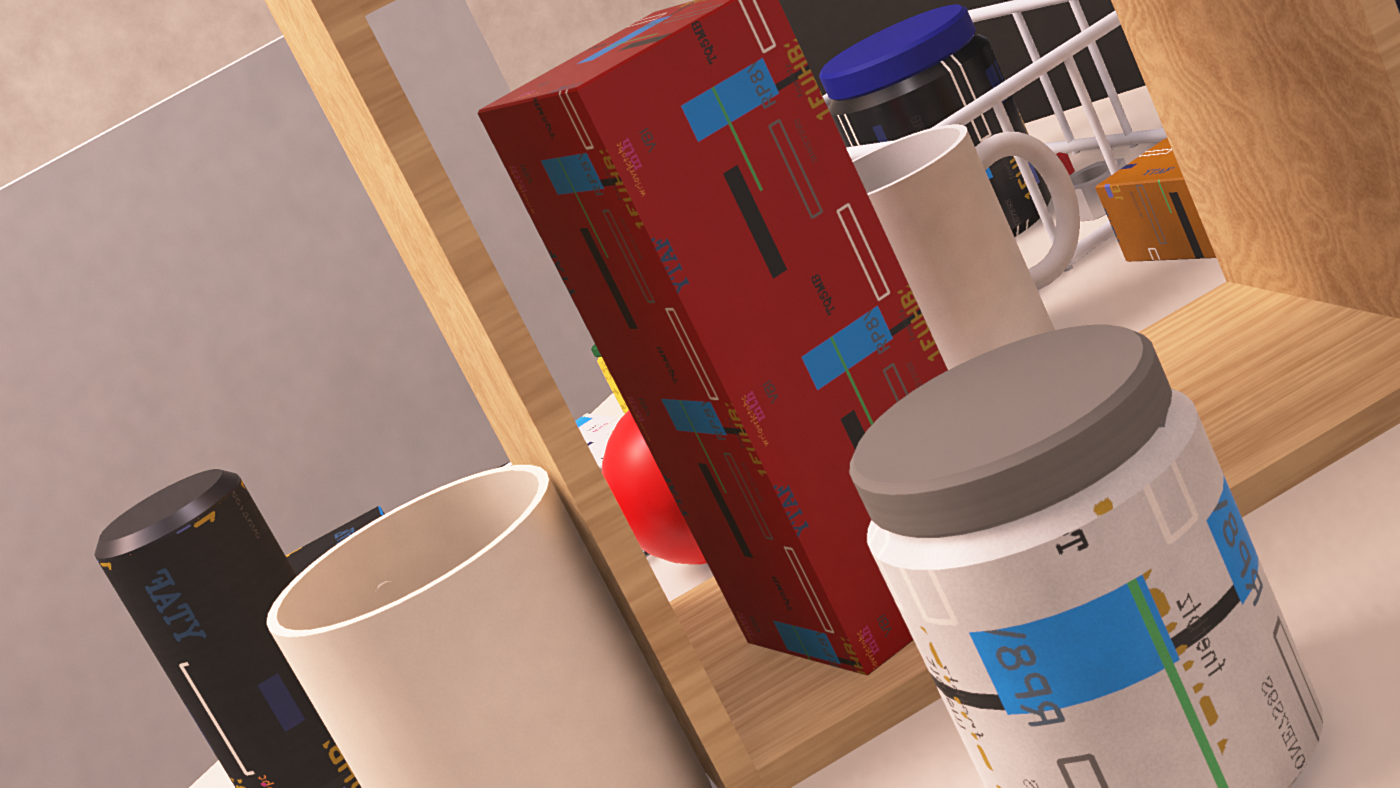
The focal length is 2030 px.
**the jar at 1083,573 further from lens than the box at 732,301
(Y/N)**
N.

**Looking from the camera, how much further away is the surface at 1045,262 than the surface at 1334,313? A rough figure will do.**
Along the viewing axis, the surface at 1045,262 lies beyond the surface at 1334,313 by 14 cm.

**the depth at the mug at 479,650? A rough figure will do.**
The estimated depth of the mug at 479,650 from the camera is 55 cm.

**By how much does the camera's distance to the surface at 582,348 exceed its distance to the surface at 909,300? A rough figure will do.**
Subtracting the depth of the surface at 909,300 from that of the surface at 582,348 gives 79 cm.

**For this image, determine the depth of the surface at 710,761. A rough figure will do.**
As far as I can tell, the surface at 710,761 is 59 cm from the camera.

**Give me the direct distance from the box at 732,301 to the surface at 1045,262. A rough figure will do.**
The straight-line distance between the box at 732,301 and the surface at 1045,262 is 30 cm.

